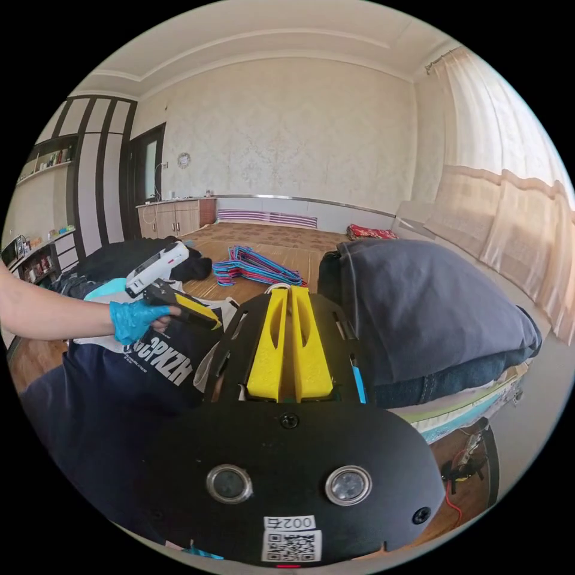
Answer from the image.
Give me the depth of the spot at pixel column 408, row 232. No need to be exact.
7 ft

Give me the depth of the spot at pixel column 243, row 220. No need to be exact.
10 ft

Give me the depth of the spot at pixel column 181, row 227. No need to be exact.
8 ft

